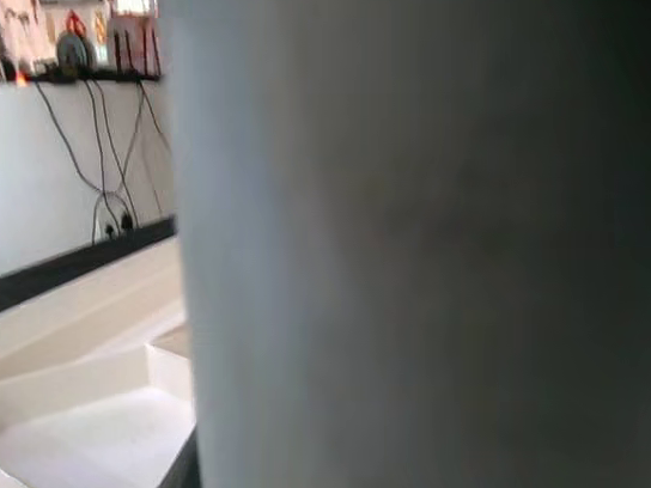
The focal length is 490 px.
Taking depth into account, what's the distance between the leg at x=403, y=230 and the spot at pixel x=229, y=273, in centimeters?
Around 2.3 cm, point to point.
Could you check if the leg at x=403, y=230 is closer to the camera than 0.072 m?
yes
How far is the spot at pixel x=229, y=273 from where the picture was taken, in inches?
It's roughly 2.4 in from the lens.
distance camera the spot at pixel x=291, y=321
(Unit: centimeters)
Estimated at 6.2 cm.
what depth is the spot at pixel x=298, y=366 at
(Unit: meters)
Approximately 0.065 m.
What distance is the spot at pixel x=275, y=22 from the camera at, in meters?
Looks like 0.047 m.
